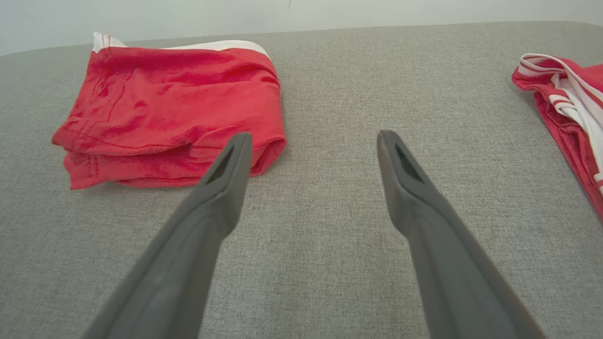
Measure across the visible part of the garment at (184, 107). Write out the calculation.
True span ≈ 15.8 cm
Edge pixels: (71, 111), (281, 105)
Apparent span = √((281 - 71)² + (111 - 105)²) = 210 px
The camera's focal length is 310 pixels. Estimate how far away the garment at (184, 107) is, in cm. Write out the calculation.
Depth = focal length × true span / apparent span = 310 × 15.8 / 210 = 23.3 cm
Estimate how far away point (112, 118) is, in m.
0.225
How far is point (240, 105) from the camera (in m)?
0.235
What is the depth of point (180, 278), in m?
0.062
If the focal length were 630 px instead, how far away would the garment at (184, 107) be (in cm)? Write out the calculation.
Depth = focal length × true span / apparent span = 630 × 15.8 / 210 = 47.4 cm
